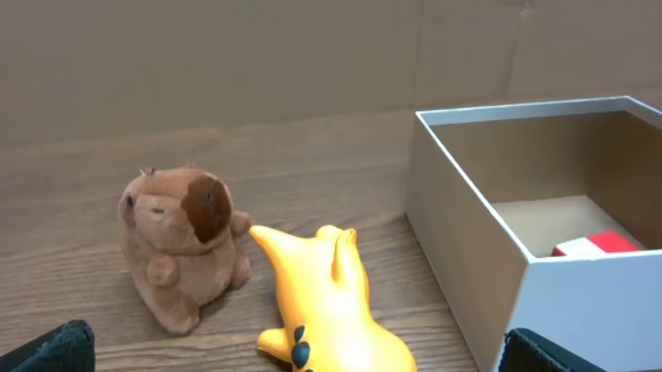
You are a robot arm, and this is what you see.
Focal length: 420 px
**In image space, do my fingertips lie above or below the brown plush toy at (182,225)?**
below

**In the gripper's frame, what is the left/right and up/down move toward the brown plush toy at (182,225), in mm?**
74 left, then 57 down

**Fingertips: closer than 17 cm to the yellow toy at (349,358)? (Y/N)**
Y

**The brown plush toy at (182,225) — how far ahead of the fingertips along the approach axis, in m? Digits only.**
0.152

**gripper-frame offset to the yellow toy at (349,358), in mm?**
24 right, then 87 down, then 75 forward

